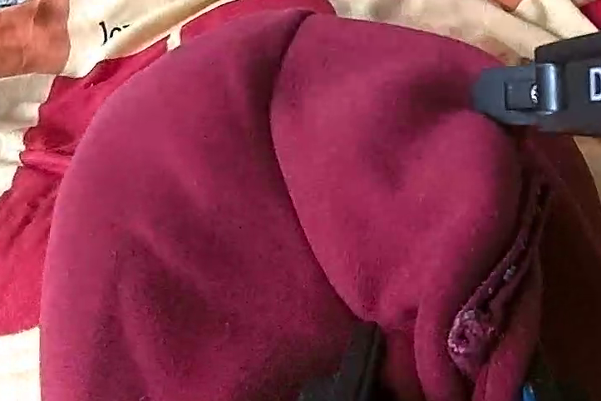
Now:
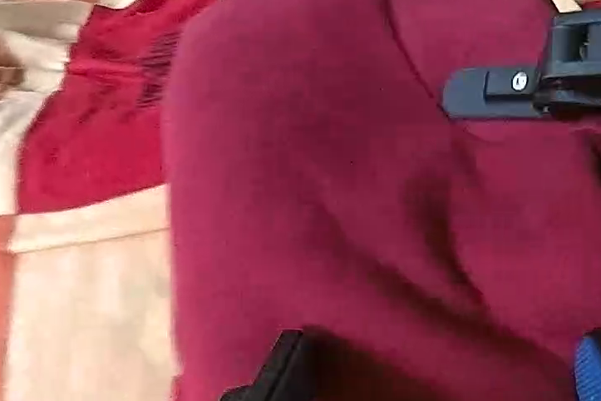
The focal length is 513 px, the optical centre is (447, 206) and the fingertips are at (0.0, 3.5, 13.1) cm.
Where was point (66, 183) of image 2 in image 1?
out of view
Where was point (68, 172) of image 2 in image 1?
[1, 297]
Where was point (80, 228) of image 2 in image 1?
[13, 355]
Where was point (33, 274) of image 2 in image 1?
out of view
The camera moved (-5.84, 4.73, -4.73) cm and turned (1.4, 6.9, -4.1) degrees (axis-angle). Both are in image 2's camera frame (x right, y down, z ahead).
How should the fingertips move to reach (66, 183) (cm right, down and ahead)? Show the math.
In image 1: out of view, so can't triangulate
Estimated depth ≈ 19.1 cm
Right of the camera ≈ -17.8 cm
Down from the camera ≈ -1.1 cm
From the fingertips = (right, down, depth) − fingertips = (-17.8, -1.1, 19.1) − (0.0, 3.5, 13.1) = (-17.8, -4.6, 6.0) cm
If I closed now, would that point be between the fingertips? no
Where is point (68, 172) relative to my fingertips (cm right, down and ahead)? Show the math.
In image 1: (1, 297)
Lens distortion: too large to triangulate
Estimated depth ≈ 19.4 cm
Right of the camera ≈ -17.9 cm
Down from the camera ≈ -1.6 cm
From the fingertips = (right, down, depth) − fingertips = (-17.9, -1.6, 19.4) − (0.0, 3.5, 13.1) = (-17.9, -5.1, 6.3) cm
If I closed now, would that point be between the fingertips? no
